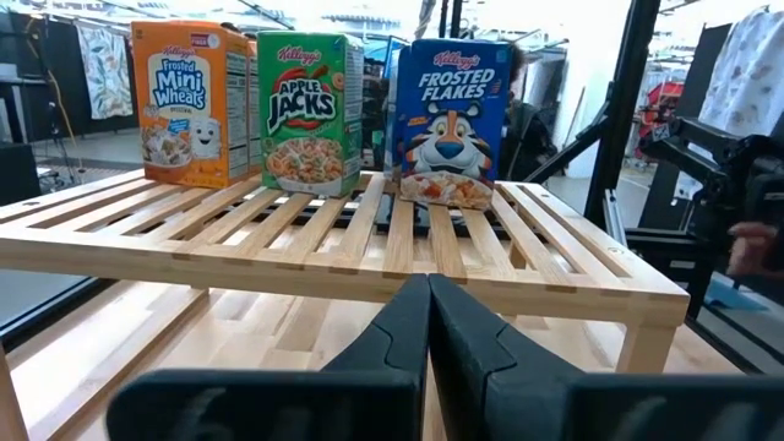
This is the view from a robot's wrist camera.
Tip to tip, the green cereal box at 309,61 measures about 11.7 centimetres.
The camera sees the orange box at 189,53 at a depth of 29.3 centimetres.
The green cereal box at 309,61 measures 7.9 centimetres across.
A gripper closing on the blue box at 453,75 needs an opening of about 7.8 centimetres.
